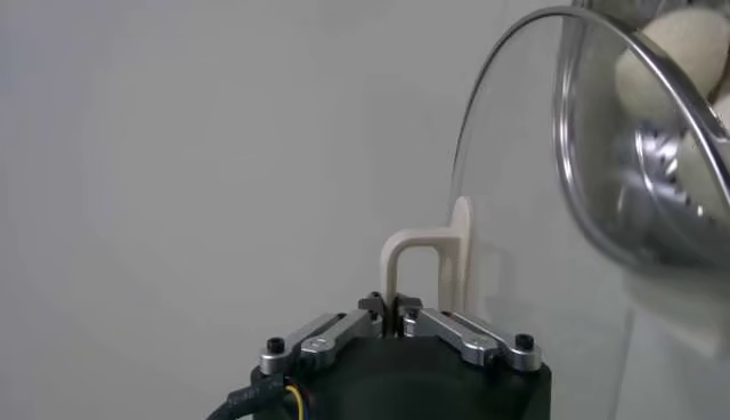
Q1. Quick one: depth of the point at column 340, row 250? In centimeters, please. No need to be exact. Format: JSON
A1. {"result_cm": 54}

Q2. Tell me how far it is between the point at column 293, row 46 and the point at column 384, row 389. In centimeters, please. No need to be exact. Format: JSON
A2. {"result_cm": 48}

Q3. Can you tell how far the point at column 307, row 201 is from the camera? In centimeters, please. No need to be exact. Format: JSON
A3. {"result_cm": 53}

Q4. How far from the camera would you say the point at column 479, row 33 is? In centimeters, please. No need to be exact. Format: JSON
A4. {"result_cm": 49}

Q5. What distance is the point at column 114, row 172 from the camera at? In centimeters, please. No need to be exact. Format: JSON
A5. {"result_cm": 53}

